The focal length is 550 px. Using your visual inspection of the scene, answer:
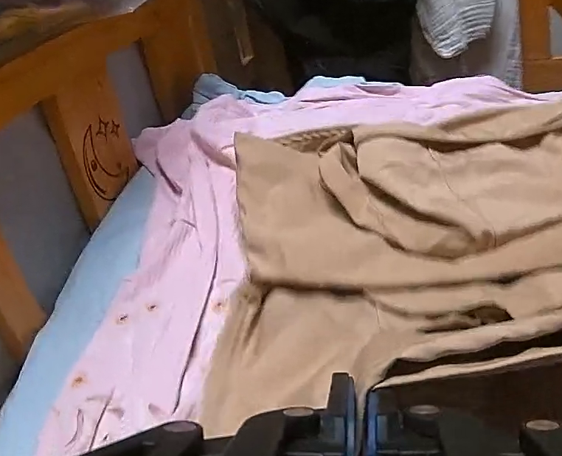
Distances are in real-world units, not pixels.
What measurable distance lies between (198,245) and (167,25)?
1.371 feet

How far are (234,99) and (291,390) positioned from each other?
20.62 inches

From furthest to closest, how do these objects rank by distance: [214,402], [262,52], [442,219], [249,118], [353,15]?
[262,52] > [353,15] > [249,118] > [442,219] > [214,402]

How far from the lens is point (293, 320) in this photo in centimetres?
35.2

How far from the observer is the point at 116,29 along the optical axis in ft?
2.108

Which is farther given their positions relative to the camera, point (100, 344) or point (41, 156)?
point (41, 156)

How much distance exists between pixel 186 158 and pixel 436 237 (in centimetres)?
36.8

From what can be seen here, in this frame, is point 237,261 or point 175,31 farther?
point 175,31

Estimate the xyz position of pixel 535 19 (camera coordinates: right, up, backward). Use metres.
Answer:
(0.366, 0.318, -0.707)

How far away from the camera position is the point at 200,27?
817mm

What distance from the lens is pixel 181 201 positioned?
1.866ft

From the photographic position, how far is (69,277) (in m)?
0.523

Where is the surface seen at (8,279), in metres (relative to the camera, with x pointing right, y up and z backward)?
(-0.244, -0.042, -0.442)

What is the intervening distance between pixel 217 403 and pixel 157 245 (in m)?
0.239

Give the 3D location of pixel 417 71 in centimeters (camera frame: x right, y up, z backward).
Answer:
(29.7, 35.4, -116.6)

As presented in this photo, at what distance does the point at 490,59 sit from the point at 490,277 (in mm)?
959

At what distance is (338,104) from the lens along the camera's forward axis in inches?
27.90

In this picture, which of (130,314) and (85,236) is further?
(85,236)

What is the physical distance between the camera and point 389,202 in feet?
1.321

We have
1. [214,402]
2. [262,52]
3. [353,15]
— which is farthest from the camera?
[262,52]

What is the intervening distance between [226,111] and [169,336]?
0.386m

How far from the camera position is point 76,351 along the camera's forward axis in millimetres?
425

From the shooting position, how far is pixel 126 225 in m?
0.571
